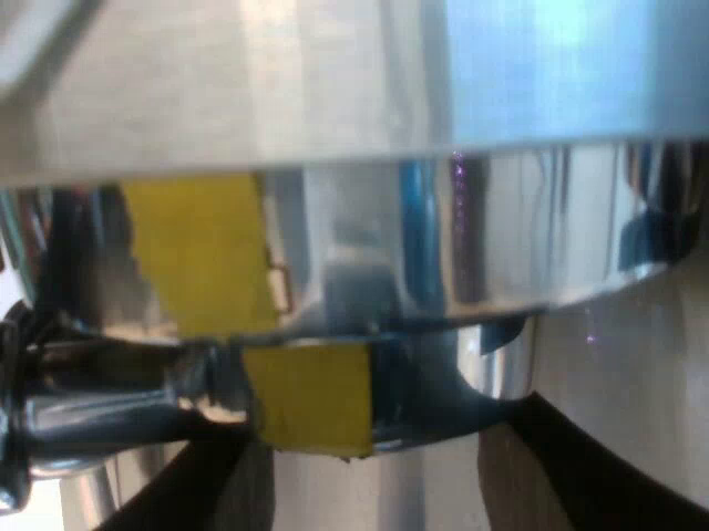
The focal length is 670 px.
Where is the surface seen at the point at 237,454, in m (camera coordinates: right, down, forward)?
(-0.018, 0.025, 0.095)

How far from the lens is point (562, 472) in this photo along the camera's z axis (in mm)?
84

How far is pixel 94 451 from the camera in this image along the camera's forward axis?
0.096 metres

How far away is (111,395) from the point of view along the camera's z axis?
0.095 m

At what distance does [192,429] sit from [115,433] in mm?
10

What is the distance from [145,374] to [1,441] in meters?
0.020

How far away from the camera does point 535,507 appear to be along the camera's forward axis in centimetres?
9.2

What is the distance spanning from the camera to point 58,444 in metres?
0.094

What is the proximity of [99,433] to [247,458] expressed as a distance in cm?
2.1

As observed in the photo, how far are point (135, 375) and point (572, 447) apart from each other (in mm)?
60

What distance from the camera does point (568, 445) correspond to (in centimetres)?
8.9

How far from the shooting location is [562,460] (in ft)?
0.283

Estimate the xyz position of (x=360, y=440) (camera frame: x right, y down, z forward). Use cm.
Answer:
(-0.1, 2.1, 8.6)

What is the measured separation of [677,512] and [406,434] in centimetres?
3.3

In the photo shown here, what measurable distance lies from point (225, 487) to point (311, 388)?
0.69 inches

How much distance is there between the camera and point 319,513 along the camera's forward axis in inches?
7.36

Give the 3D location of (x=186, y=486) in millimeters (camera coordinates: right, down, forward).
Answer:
(-22, 26, 85)

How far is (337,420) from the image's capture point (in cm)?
8.5
